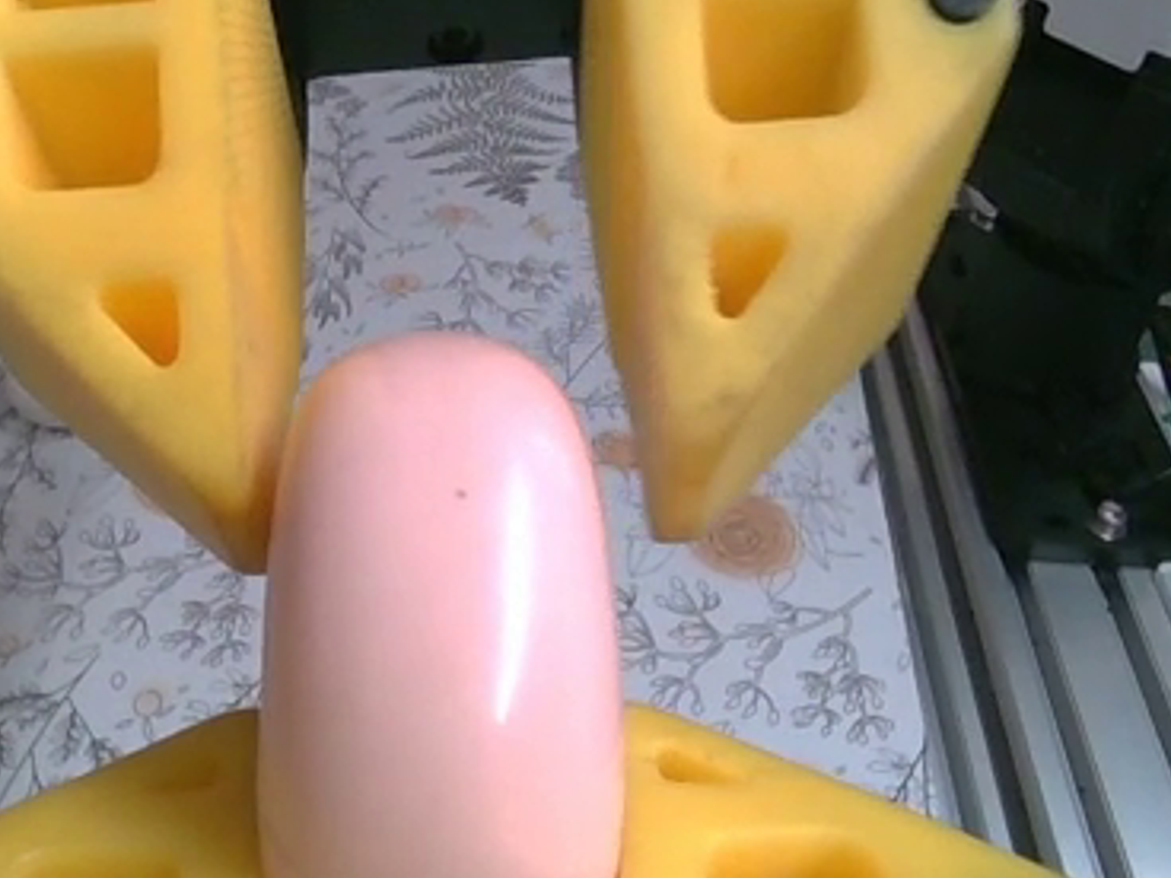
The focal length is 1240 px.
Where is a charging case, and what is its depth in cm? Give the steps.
Location: (440, 733)
Edge pixels: (262, 707), (622, 707)
Apparent span = 622 - 262 = 360 px
Actual span ≈ 1.9 cm
Distance = focal length × actual span / apparent span = 1240 × 1.9 / 360 = 6.5 cm
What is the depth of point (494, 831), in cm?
6.1
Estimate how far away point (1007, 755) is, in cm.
37.4
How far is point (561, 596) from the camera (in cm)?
6.6
